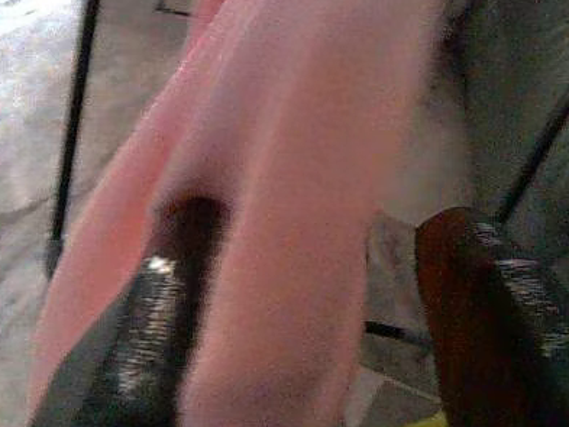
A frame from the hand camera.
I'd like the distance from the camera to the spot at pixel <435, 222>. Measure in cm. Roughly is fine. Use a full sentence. The distance between the lens and the spot at pixel <435, 222> is 9cm.
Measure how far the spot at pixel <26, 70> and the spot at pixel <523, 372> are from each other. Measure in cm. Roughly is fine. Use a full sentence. The direct distance between the spot at pixel <26, 70> and the spot at pixel <523, 372> works out to 100cm.
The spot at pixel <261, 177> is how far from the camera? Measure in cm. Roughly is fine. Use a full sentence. Measured from the camera, the spot at pixel <261, 177> is 7cm away.
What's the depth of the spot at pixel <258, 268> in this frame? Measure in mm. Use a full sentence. In this image, the depth of the spot at pixel <258, 268> is roughly 64mm.
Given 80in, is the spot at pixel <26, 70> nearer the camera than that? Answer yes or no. yes
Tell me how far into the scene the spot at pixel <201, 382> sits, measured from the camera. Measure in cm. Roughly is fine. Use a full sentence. From the lens, the spot at pixel <201, 382> is about 6cm away.
